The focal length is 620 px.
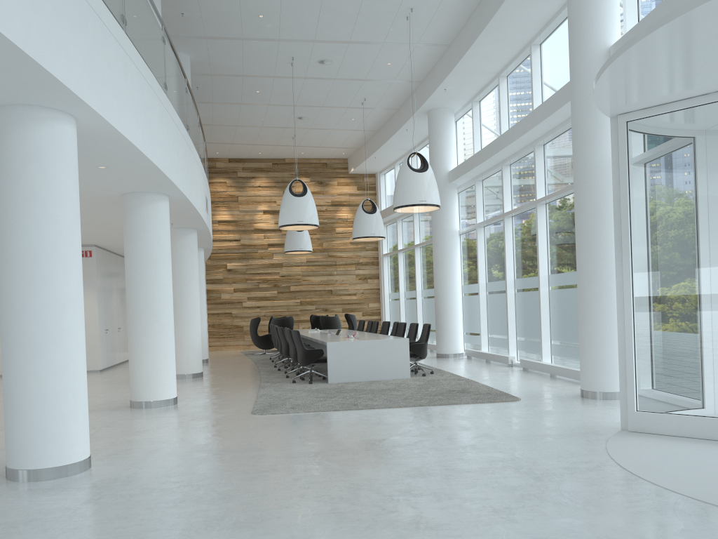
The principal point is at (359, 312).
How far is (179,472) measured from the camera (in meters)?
5.24

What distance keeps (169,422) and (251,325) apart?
11.2 meters

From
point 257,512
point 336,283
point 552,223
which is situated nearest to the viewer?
point 257,512

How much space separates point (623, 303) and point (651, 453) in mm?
1596

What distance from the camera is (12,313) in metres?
5.12

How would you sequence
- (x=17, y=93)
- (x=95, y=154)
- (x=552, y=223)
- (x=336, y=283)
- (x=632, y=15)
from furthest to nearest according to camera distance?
(x=336, y=283) → (x=552, y=223) → (x=632, y=15) → (x=95, y=154) → (x=17, y=93)

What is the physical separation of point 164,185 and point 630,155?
5.86 meters

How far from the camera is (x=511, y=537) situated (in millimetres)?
3521

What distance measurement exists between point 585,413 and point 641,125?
3.22 meters

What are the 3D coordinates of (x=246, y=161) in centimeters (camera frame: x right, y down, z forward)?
(-395, -531, 2180)

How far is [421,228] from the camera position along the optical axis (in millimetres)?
19200

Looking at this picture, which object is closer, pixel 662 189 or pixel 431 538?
pixel 431 538

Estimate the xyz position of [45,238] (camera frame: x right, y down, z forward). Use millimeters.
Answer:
(-2604, -616, 5160)

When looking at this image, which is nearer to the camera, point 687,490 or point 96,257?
point 687,490

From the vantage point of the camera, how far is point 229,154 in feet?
69.7

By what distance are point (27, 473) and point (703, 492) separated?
5.13 meters

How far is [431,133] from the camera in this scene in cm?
1542

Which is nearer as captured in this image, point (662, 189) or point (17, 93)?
point (17, 93)

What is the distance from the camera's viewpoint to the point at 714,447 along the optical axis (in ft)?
17.7

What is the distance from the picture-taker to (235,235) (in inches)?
855

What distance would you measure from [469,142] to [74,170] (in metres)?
11.6

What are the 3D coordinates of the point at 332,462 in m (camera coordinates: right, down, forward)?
(-0.23, 1.30, 5.40)

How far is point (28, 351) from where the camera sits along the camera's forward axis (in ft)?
16.8
